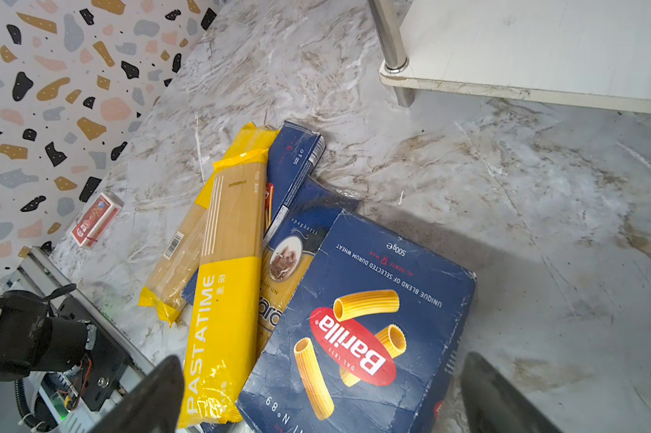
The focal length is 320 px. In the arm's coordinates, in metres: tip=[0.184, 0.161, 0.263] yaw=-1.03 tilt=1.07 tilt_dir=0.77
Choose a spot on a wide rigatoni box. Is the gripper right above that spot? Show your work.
Wide rigatoni box: at (343, 391)
Spot straight below the gripper: (417, 392)
Error right in the image ≈ -0.060 m
Error up in the image ≈ 0.001 m
Image right, in the arm's axes = (cos(yaw), sin(yaw)) = (cos(-1.03), sin(-1.03)) = (0.515, -0.857)
Image up, in the arm's axes = (-sin(yaw), cos(yaw)) = (0.857, 0.515)
Move = error right × image right + error up × image up = -0.060 × (0.515, -0.857) + 0.001 × (0.857, 0.515) = (-0.030, 0.052) m
Target = tip + move = (0.184, 0.161) + (-0.030, 0.052) = (0.154, 0.213) m
Distance to move = √((-0.030)² + 0.052²) = 0.060 m
Lined up (within 0.02 m)? 0.060 ≥ 0.02, so no
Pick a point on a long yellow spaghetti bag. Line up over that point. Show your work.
Long yellow spaghetti bag: at (227, 297)
Spot straight below the gripper: (417, 392)
Error right in the image ≈ -0.201 m
Error up in the image ≈ 0.088 m
Image right, in the arm's axes = (cos(yaw), sin(yaw)) = (cos(-1.03), sin(-1.03)) = (0.515, -0.857)
Image up, in the arm's axes = (-sin(yaw), cos(yaw)) = (0.857, 0.515)
Move = error right × image right + error up × image up = -0.201 × (0.515, -0.857) + 0.088 × (0.857, 0.515) = (-0.028, 0.218) m
Target = tip + move = (0.184, 0.161) + (-0.028, 0.218) = (0.156, 0.379) m
Distance to move = √((-0.028)² + 0.218²) = 0.220 m
Lined up to begin with (within 0.02 m)? 0.220 ≥ 0.02, so no
